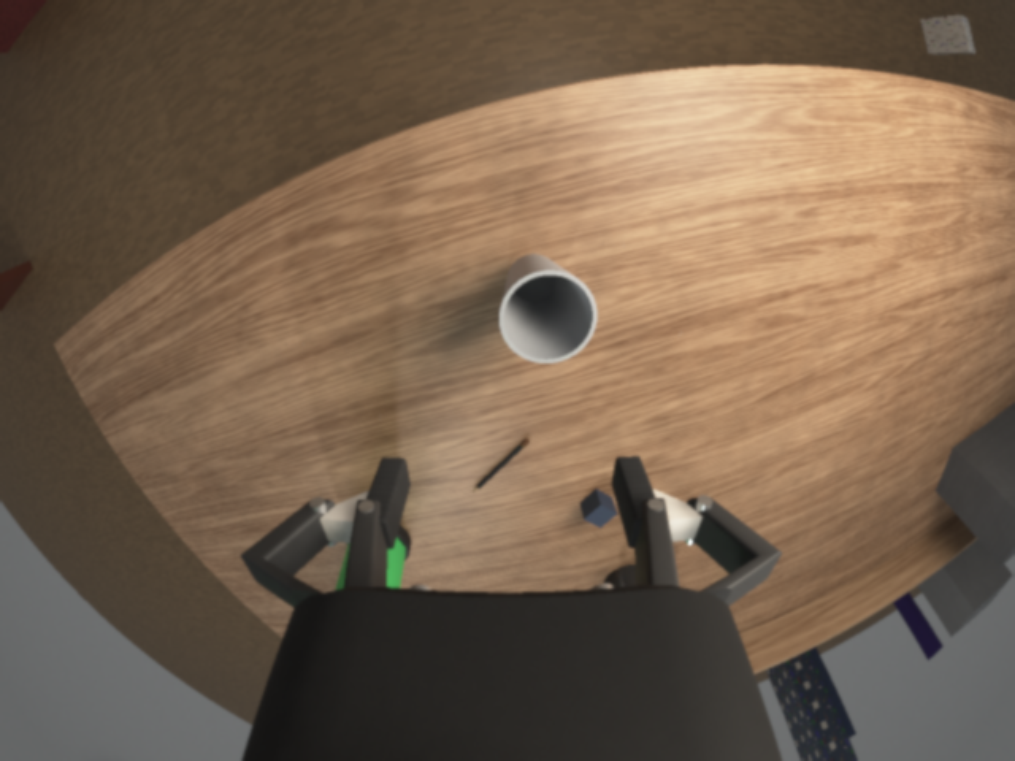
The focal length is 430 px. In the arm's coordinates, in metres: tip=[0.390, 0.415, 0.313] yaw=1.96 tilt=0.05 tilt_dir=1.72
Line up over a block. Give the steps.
Block: pixel (598, 508)
Spot straight below the gripper: (495, 267)
Offset right in the picture ≈ 0.117 m
Offset up in the picture ≈ -0.281 m
Picture right, in the arm's axes = (cos(yaw), sin(yaw)) = (cos(1.96), sin(1.96)) = (-0.379, 0.925)
Picture up, in the arm's axes = (-sin(yaw), cos(yaw)) = (-0.925, -0.379)
Move = offset right × picture right + offset up × picture up = 0.117 × (-0.379, 0.925) + (-0.281) × (-0.925, -0.379) = (0.216, 0.215) m
New position = tip + move = (0.390, 0.415) + (0.216, 0.215) = (0.606, 0.630) m
Length of the move = √(0.216² + 0.215²) = 0.305 m
Lined up already (within 0.02 m)? 0.305 ≥ 0.02, so no
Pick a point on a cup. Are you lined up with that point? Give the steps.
Cup: pixel (546, 311)
Spot straight below the gripper: (495, 267)
Offset right in the picture ≈ 0.045 m
Offset up in the picture ≈ -0.033 m
Picture right, in the arm's axes = (cos(yaw), sin(yaw)) = (cos(1.96), sin(1.96)) = (-0.379, 0.925)
Picture up, in the arm's axes = (-sin(yaw), cos(yaw)) = (-0.925, -0.379)
Move = offset right × picture right + offset up × picture up = 0.045 × (-0.379, 0.925) + (-0.033) × (-0.925, -0.379) = (0.013, 0.054) m
New position = tip + move = (0.390, 0.415) + (0.013, 0.054) = (0.403, 0.469) m
Length of the move = √(0.013² + 0.054²) = 0.056 m
Lined up (within 0.02 m)? 0.056 ≥ 0.02, so no
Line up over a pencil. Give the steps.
Pencil: pixel (501, 463)
Spot straight below the gripper: (495, 267)
Offset right in the picture ≈ 0.003 m
Offset up in the picture ≈ -0.223 m
Picture right, in the arm's axes = (cos(yaw), sin(yaw)) = (cos(1.96), sin(1.96)) = (-0.379, 0.925)
Picture up, in the arm's axes = (-sin(yaw), cos(yaw)) = (-0.925, -0.379)
Move = offset right × picture right + offset up × picture up = 0.003 × (-0.379, 0.925) + (-0.223) × (-0.925, -0.379) = (0.205, 0.087) m
New position = tip + move = (0.390, 0.415) + (0.205, 0.087) = (0.595, 0.502) m
Length of the move = √(0.205² + 0.087²) = 0.223 m
Lined up already (within 0.02 m)? 0.223 ≥ 0.02, so no
